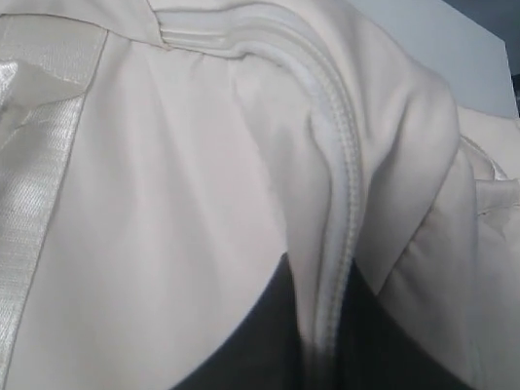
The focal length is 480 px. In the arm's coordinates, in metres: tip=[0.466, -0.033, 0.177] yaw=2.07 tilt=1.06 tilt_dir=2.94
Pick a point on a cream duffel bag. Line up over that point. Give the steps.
Cream duffel bag: at (195, 191)
Going straight down, the gripper lands at: (105, 307)
Error right in the picture ≈ 0.030 m
Error up in the picture ≈ 0.052 m
Picture right, in the arm's axes = (cos(yaw), sin(yaw)) = (cos(2.07), sin(2.07)) = (-0.479, 0.878)
Picture up, in the arm's axes = (-sin(yaw), cos(yaw)) = (-0.878, -0.479)
Move = error right × picture right + error up × picture up = 0.030 × (-0.479, 0.878) + 0.052 × (-0.878, -0.479) = (-0.060, 0.001) m
New position = tip + move = (0.466, -0.033) + (-0.060, 0.001) = (0.406, -0.032) m
Distance to move = √((-0.060)² + 0.001²) = 0.060 m
Lined up to begin with (within 0.02 m)? 0.060 ≥ 0.02, so no
